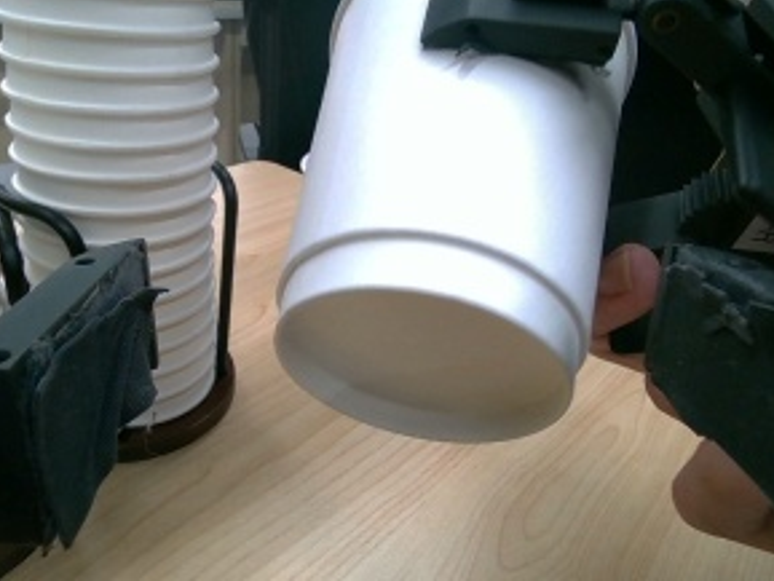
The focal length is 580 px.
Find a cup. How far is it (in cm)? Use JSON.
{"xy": [435, 295], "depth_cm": 9.4}
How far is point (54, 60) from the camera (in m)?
0.209
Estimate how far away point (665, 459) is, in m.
0.310
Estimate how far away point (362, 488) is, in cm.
27.9
